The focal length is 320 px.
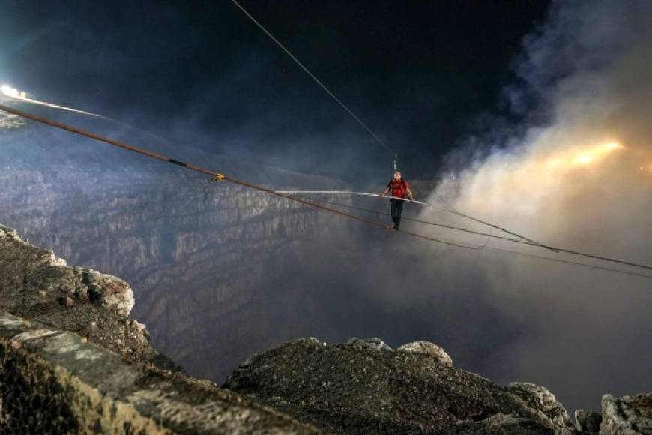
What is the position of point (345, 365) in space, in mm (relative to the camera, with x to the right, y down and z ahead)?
(402, 3114, 6805)

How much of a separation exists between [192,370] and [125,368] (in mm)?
55847

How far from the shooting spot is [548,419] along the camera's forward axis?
697cm

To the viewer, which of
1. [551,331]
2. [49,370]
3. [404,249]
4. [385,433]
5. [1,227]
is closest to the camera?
[49,370]

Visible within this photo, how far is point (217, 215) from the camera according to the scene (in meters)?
64.0

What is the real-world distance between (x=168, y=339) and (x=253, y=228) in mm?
26696

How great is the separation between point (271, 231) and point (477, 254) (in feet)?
145

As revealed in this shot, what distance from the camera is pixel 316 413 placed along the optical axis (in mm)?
4754

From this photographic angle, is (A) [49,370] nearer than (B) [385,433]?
Yes

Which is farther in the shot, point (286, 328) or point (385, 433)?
point (286, 328)

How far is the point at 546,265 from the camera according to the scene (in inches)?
2298

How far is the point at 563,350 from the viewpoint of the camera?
145 ft

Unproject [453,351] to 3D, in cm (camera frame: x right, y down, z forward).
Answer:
(1981, 2086, 5044)

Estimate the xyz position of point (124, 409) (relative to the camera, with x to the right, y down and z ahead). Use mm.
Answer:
(-891, 848, 1432)

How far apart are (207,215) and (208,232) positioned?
11.0 ft

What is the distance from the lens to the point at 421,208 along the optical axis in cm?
7200

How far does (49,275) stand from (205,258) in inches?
2084

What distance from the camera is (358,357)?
7.20 m

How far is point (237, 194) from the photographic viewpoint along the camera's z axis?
221 feet

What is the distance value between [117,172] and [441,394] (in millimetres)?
62182

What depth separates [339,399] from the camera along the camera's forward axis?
5.68 metres

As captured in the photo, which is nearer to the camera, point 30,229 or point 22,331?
point 22,331

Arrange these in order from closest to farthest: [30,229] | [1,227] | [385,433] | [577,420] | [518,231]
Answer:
[385,433]
[577,420]
[1,227]
[30,229]
[518,231]
